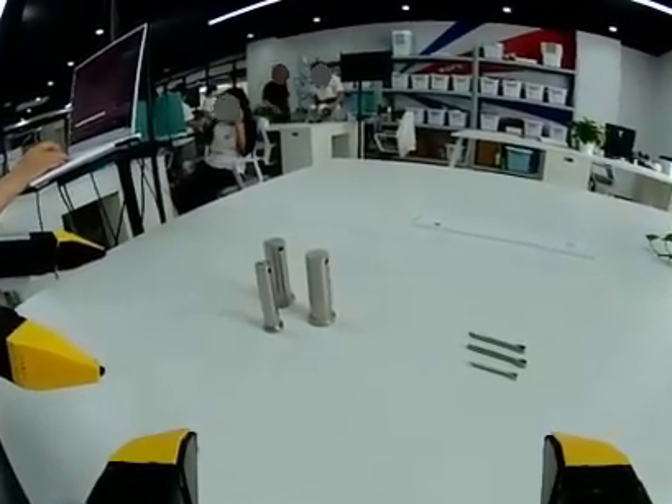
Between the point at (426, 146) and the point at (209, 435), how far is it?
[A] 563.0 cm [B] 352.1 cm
A

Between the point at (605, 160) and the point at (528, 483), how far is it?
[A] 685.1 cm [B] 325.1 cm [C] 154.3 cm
B

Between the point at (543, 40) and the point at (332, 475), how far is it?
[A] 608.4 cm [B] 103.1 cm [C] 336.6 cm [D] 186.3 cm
A

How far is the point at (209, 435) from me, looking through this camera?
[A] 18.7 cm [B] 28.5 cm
A

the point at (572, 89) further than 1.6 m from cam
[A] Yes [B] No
A

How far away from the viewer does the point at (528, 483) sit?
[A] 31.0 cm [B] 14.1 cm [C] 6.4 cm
B

